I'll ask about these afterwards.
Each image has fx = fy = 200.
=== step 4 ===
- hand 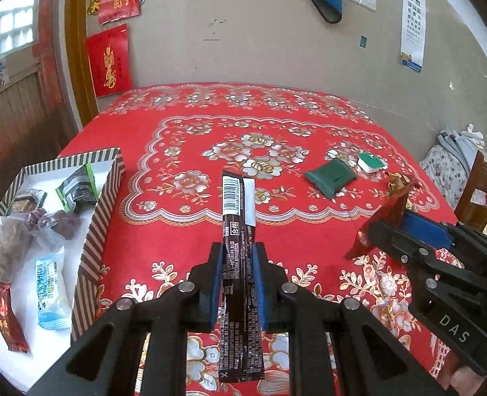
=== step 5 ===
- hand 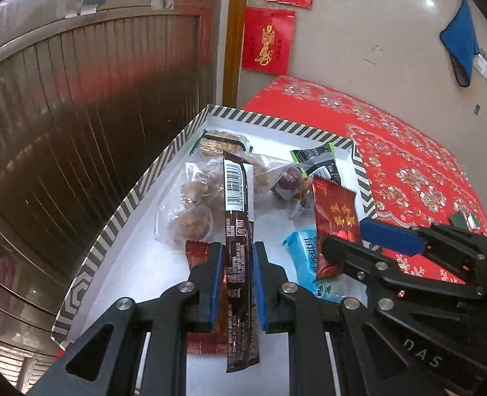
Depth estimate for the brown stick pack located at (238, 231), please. It's about 11.7 cm away.
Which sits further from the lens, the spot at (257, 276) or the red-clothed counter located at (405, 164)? I'd go with the red-clothed counter located at (405, 164).
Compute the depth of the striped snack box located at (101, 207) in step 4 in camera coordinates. About 17.3 cm from the camera.
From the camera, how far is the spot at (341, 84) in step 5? Approximately 57.8 cm.
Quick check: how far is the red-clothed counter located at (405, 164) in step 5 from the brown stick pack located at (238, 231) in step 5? Roughly 41.0 cm.
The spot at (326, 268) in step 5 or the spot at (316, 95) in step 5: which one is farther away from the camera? The spot at (316, 95) in step 5 is further.
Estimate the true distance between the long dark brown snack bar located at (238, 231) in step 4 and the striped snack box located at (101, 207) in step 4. They're about 15.2 cm apart.
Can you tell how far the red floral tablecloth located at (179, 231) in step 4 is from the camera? The camera is 20.0 cm from the red floral tablecloth located at (179, 231) in step 4.
